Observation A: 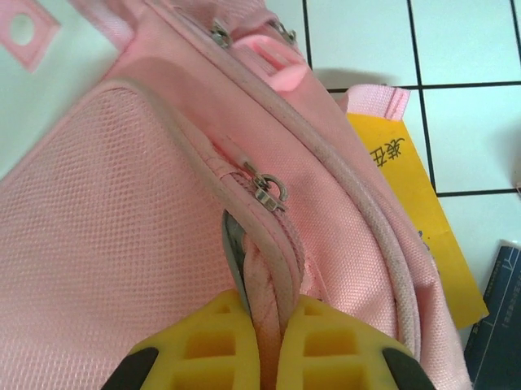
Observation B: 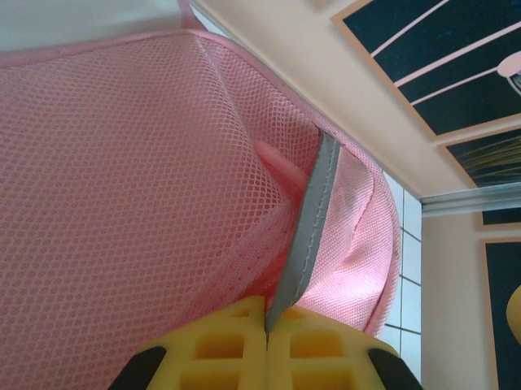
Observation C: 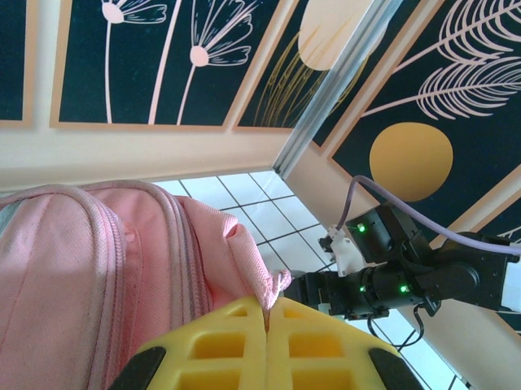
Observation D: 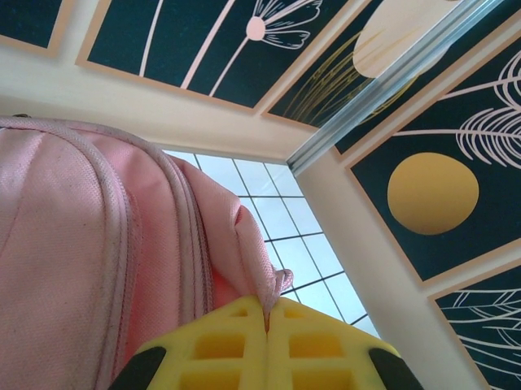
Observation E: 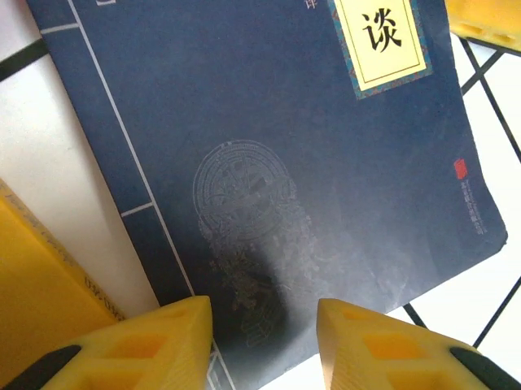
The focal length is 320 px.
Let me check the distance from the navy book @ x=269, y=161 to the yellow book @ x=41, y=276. around 6.8 centimeters
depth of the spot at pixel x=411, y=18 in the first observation around 30.2 centimeters
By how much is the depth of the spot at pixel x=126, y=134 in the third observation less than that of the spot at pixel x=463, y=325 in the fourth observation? 9.9 centimeters
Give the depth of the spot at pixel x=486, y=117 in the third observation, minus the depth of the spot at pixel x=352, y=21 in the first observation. 30.3 centimeters
